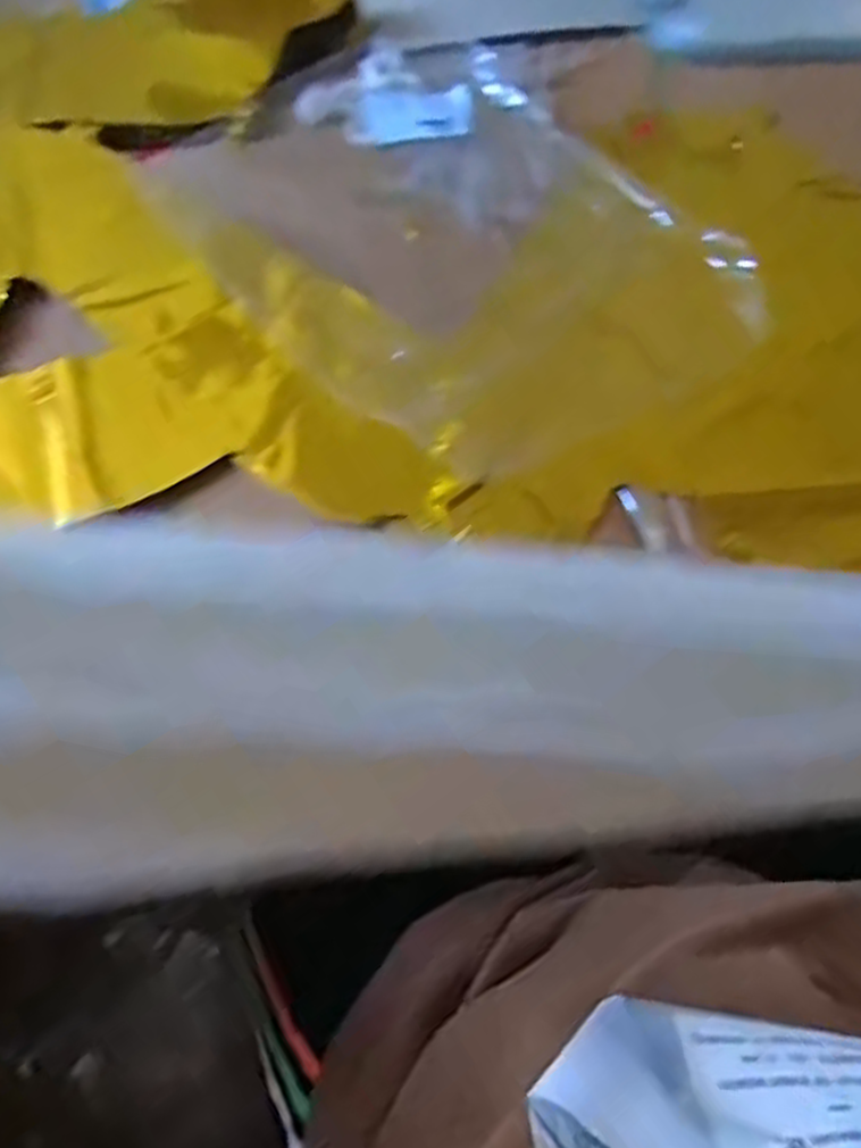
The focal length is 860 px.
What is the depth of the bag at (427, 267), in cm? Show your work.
Edge pixels: (146, 165), (769, 328)
True size: about 35.3 cm
Size in pixels = sqrt((769 - 146)^2 + (328 - 165)^2) = 644 px
Distance from the camera = focal length * true size / size in pixels = 860 * 35.3 / 644 = 47.1 cm
